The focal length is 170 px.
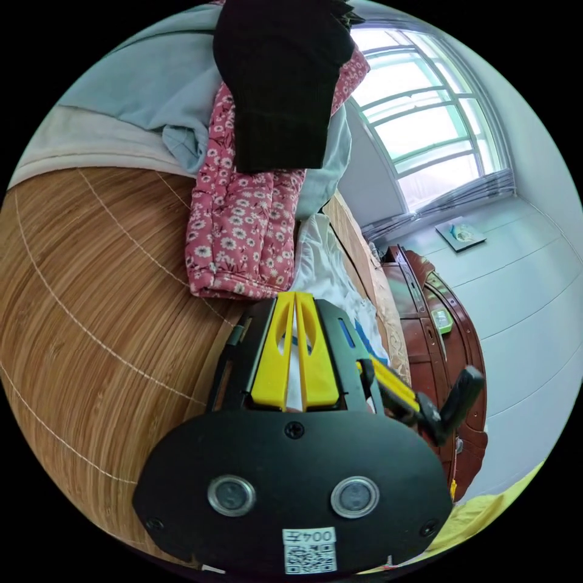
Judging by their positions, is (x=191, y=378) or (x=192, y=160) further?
(x=192, y=160)

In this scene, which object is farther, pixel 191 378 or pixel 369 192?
pixel 369 192

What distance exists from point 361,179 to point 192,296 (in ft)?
8.411

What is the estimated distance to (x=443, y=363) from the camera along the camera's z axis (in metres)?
0.893

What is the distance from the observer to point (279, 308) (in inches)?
4.20

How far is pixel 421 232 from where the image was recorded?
2120 millimetres

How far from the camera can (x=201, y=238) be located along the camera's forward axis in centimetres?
13.7

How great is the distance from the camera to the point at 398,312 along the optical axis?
1.396 m

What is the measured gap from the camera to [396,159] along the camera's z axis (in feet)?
5.390

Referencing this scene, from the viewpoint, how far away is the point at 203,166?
0.140 meters

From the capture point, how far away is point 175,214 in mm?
145

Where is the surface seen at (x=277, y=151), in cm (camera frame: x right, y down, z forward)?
(-2.2, -18.6, 17.3)

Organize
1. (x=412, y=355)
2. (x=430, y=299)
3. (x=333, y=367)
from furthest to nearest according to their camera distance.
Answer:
(x=430, y=299), (x=412, y=355), (x=333, y=367)

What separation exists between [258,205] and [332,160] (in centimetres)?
32.9

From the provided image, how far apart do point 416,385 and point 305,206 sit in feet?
4.169

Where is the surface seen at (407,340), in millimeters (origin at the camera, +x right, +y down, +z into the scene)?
(902, 345, 1174)

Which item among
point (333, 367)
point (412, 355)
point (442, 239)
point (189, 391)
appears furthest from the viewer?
point (442, 239)

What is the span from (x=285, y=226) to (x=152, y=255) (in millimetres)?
155

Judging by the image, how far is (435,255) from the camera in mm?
1740

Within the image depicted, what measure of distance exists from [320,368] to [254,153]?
22.2 centimetres

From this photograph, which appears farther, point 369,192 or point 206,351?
point 369,192

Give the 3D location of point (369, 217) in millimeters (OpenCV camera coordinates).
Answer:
(1105, -1182, 2245)

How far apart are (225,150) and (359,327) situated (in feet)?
1.749
